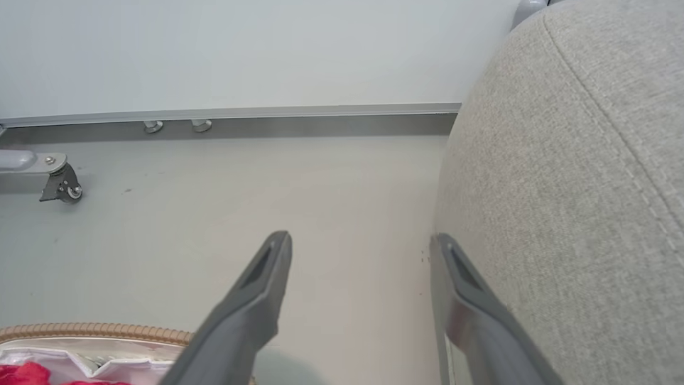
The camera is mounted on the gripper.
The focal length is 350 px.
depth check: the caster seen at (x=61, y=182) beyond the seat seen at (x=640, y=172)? yep
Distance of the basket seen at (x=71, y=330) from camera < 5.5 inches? nope
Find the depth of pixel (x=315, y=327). approx. 16.6 inches
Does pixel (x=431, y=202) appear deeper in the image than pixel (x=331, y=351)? yep
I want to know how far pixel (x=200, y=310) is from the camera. approx. 17.8 inches
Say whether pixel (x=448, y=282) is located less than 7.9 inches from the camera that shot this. yep
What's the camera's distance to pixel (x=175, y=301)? approx. 18.3 inches
